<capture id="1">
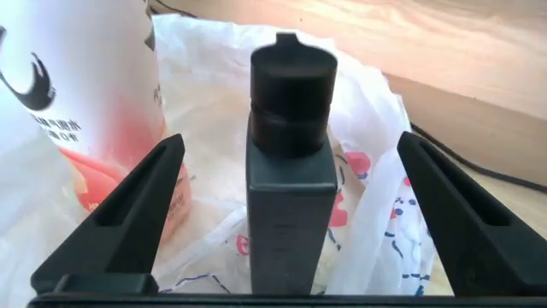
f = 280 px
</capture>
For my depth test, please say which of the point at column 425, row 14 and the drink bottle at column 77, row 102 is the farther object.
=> I think the point at column 425, row 14.
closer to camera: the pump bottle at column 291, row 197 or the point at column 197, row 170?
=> I'd say the pump bottle at column 291, row 197.
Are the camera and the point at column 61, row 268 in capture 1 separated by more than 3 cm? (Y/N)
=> Y.
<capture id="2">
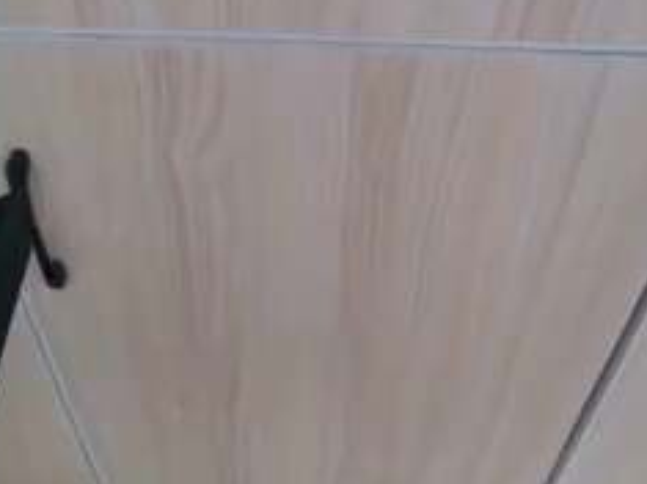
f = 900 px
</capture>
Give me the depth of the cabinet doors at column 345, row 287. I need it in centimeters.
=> Roughly 65.2 cm.
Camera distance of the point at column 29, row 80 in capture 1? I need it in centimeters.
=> Maybe 10.6 cm.
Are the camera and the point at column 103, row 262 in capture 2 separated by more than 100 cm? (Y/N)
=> N.
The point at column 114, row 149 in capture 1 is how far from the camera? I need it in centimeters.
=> About 13.9 cm from the camera.
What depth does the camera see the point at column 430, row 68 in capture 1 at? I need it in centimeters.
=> Roughly 37.2 cm.
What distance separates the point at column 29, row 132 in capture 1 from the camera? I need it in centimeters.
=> Around 25.2 cm.
